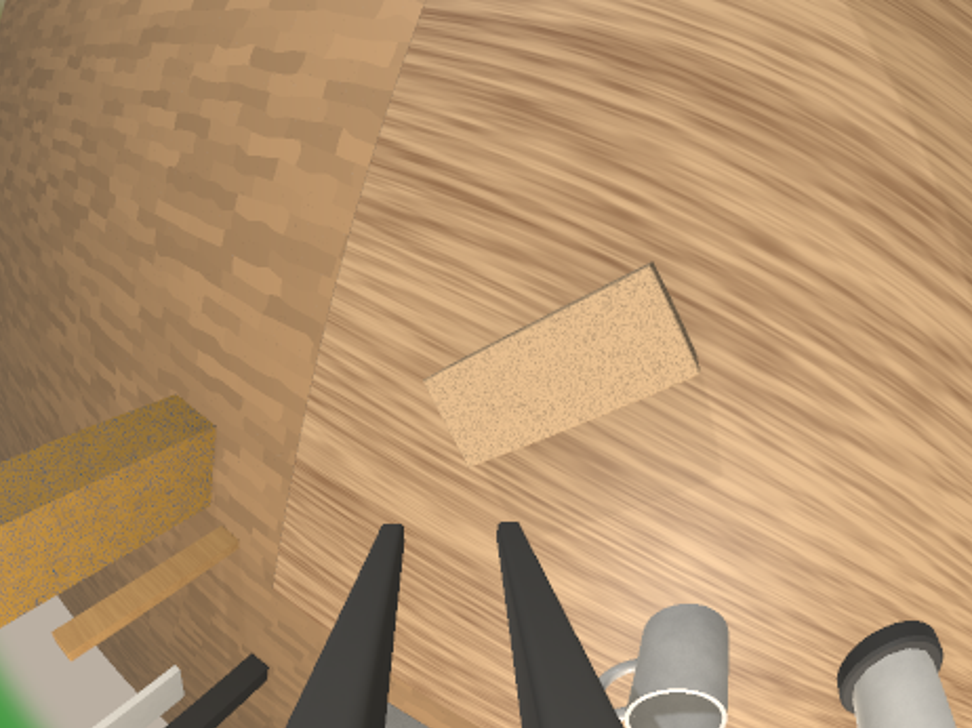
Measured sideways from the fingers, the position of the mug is 13.9 centimetres right.
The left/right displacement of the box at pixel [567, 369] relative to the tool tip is 6.0 centimetres right.
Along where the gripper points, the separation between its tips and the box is 10.0 centimetres.
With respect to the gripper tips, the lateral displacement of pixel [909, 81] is 25.5 centimetres right.
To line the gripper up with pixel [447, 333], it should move 0.1 centimetres left and 3.5 centimetres up.
